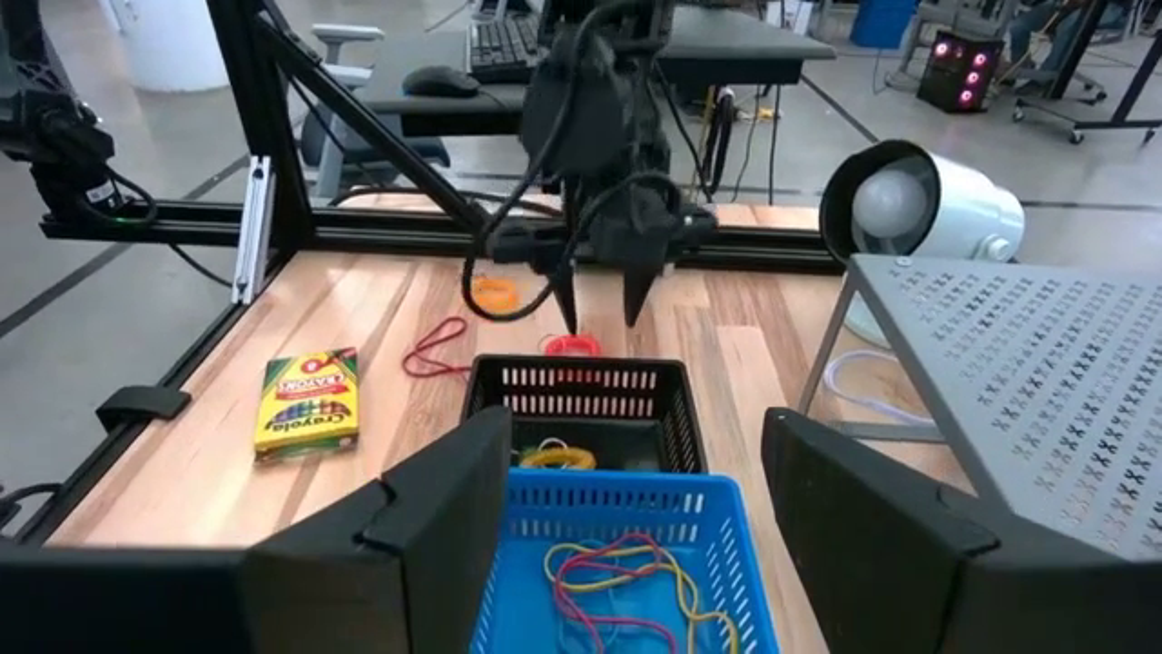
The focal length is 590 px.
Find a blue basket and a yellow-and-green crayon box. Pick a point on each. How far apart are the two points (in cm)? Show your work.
Blue basket: pixel (571, 507), depth ≈ 35.7 cm
Yellow-and-green crayon box: pixel (309, 409), depth ≈ 44.4 cm
Offset in the image plane ≈ 20.5 cm
Depth offset = 44.4 - 35.7 = 8.7 cm
Total distance = √(offset in the image plane² + depth offset²) = √(20.5² + 8.7²) = 22.3 cm
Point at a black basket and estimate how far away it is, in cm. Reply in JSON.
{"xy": [610, 406], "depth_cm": 45.2}
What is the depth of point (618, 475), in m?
0.35
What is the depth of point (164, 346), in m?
1.81
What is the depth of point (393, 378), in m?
0.49
